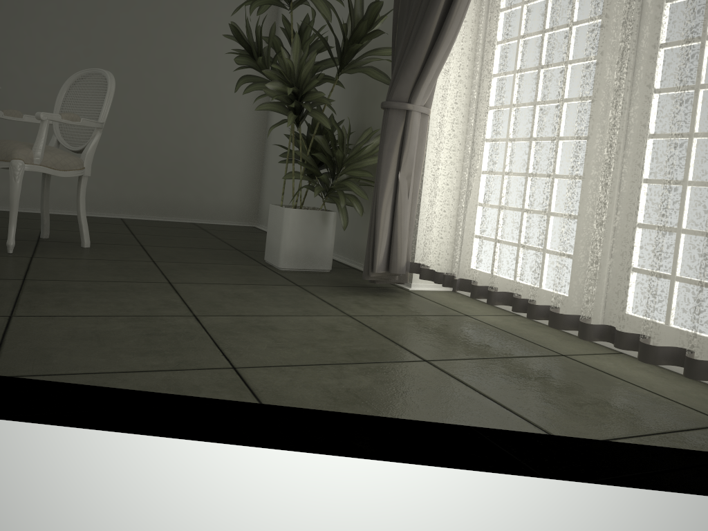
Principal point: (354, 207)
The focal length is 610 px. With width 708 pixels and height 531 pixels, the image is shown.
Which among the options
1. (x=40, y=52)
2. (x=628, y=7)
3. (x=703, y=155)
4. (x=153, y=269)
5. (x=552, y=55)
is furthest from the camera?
(x=40, y=52)

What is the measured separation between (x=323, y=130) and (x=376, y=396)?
2479mm

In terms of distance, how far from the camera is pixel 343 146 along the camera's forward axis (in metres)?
3.46

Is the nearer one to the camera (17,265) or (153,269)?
(17,265)

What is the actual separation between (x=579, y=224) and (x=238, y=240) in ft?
10.0

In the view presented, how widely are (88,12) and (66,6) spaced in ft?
0.58

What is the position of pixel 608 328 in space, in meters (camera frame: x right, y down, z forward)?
(0.85, 0.40, 2.04)

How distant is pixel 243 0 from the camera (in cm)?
574

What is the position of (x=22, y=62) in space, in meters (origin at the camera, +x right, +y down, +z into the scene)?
(-2.73, -1.20, 5.03)

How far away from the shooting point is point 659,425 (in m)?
1.57

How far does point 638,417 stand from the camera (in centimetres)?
161

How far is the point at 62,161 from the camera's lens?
10.8ft

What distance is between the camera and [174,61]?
18.1 ft

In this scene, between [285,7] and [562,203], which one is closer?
[562,203]

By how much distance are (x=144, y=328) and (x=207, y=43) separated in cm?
417

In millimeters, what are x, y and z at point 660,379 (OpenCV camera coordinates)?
(1010, 565, 2011)

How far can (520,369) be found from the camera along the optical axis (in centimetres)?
195

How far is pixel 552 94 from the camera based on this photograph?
234cm

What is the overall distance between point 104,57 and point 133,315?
384 centimetres

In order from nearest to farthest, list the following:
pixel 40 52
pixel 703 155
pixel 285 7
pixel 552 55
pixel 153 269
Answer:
1. pixel 703 155
2. pixel 552 55
3. pixel 153 269
4. pixel 285 7
5. pixel 40 52

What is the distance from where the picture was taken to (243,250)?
4.11m

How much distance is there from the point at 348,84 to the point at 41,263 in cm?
225
